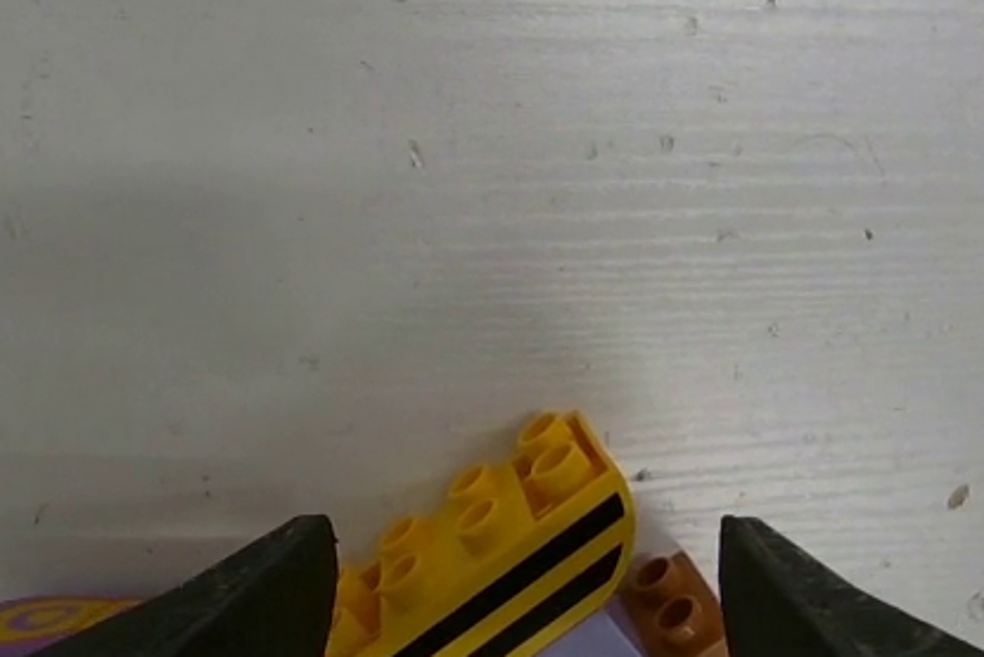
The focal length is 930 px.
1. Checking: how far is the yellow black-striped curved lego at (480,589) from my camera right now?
5.9 in
